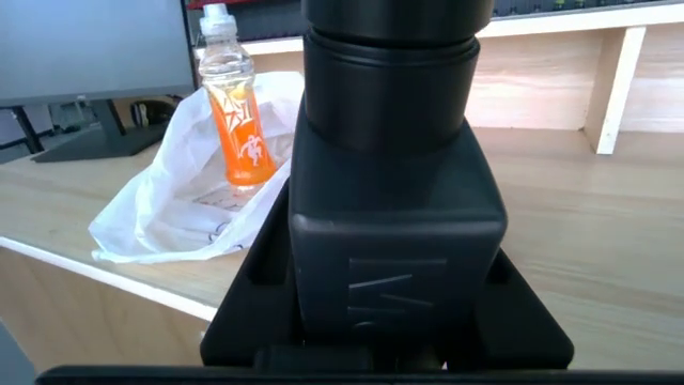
**Question:** Which is at less depth: the surface at (44, 94) or the surface at (159, 225)?
**Answer:** surface at (159, 225)

**Question:** Based on this photo, what's the distance between the surface at (189, 126) and the surface at (44, 94)? Measure in mm. A rough figure will do.
**Answer:** 450

**Question:** Tell me: the surface at (46, 93) or the surface at (189, 126), which is nearer the camera?
**Answer:** surface at (189, 126)

